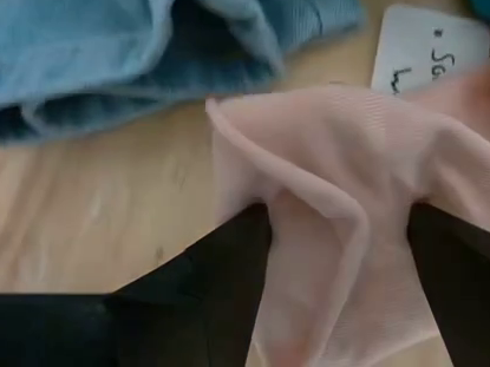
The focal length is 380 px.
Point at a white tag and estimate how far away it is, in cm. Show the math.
Pixel: (436, 43)
Endpoints: (378, 46), (482, 64)
Apparent size = √((482 - 378)² + (64 - 46)²) = 106 px
Real size ≈ 3.3 cm
Distance = focal length × real size / apparent size = 380 × 3.3 / 106 = 11.8 cm
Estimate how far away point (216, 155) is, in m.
0.106
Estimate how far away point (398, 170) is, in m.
0.103
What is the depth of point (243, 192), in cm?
10.5
